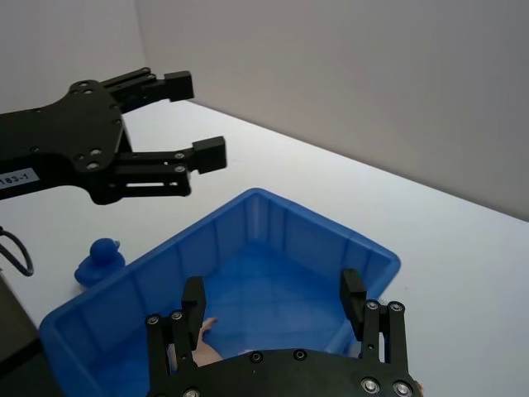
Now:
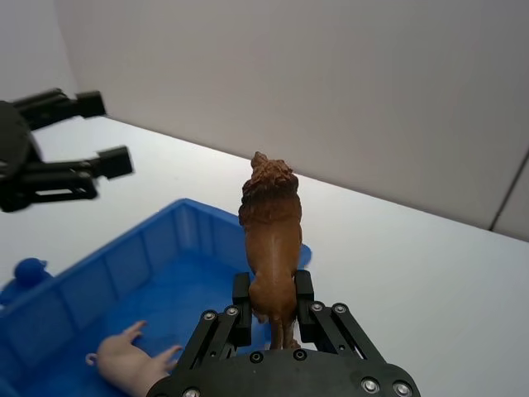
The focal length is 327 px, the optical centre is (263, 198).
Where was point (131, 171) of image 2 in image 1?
[226, 165]
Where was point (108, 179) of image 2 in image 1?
[200, 172]
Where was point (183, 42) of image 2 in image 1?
[255, 20]
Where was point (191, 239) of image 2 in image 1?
[260, 231]
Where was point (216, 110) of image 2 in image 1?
[285, 93]
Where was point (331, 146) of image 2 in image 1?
[413, 139]
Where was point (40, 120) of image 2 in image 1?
[129, 103]
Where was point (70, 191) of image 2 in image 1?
[162, 184]
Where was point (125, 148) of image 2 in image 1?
[222, 139]
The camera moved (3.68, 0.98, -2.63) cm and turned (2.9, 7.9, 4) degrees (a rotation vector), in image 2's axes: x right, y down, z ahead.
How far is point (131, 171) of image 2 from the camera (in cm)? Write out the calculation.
Match in image 1: (226, 165)
Lens distortion: small
With the camera's turn undone = (226, 165) rotated by (-2.9, -7.9, -4) degrees = (178, 185)
Disparity in x = 178 − 131 = 47 px
Pixels from centre = 178 − 263 = -85 px
Depth = (focal length × move right − pixels from centre × move ahead) / disparity = (327 × 3.68 − (-85) × (-2.63)) / 47 = (1203.36 − 223.55) / 47 = 979.81 / 47 = 20.8 cm
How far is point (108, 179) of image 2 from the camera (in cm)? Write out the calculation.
Match in image 1: (200, 172)
Lens distortion: small
With the camera's turn undone = (200, 172) rotated by (-2.9, -7.9, -4) degrees = (151, 194)
Disparity in x = 151 − 108 = 43 px
Pixels from centre = 151 − 263 = -112 px
Depth = (focal length × move right − pixels from centre × move ahead) / disparity = (327 × 3.68 − (-112) × (-2.63)) / 43 = (1203.36 − 294.56) / 43 = 908.8 / 43 = 21.1 cm
